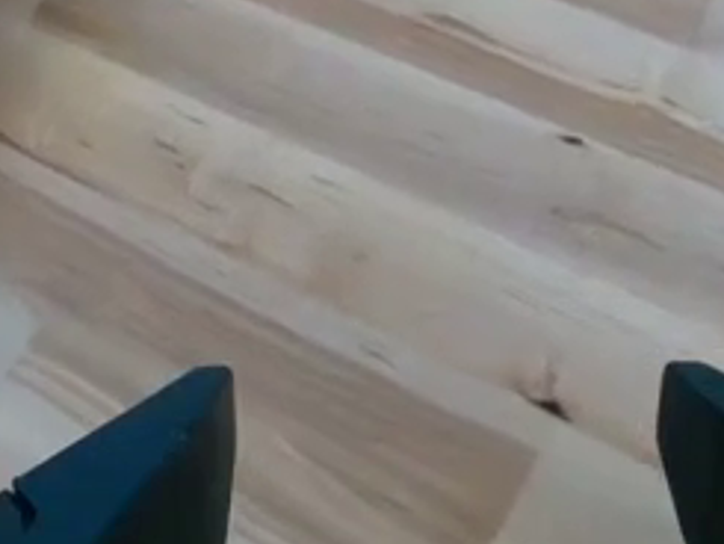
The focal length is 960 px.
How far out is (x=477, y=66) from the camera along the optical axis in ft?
1.104

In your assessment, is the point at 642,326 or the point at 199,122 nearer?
the point at 642,326

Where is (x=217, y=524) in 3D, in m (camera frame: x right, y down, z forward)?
(-0.014, 0.024, 0.093)

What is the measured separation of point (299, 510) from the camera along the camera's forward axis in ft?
0.995

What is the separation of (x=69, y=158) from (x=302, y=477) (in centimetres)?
14.7

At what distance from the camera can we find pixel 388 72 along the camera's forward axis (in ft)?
1.120

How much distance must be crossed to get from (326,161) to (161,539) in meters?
0.265

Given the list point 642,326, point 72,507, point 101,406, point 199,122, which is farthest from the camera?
point 199,122

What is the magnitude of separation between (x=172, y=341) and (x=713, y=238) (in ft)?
0.596

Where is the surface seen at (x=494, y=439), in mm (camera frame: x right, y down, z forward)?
(42, 52, 300)

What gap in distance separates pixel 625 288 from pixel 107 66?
20.6cm

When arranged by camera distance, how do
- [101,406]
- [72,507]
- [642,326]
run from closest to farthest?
[72,507]
[642,326]
[101,406]

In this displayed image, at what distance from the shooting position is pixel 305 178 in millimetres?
335

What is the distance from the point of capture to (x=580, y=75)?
329mm

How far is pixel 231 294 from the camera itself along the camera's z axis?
0.327m

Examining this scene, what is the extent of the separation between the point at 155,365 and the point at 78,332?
0.031 m

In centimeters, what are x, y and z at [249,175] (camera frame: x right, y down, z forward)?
(-3.9, -3.4, 33.8)

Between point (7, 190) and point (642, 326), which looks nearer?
point (642, 326)

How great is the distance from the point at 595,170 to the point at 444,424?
0.323 ft

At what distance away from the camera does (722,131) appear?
31.6 cm

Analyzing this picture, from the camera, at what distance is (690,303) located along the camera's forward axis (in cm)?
30.2

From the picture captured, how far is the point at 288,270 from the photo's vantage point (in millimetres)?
327
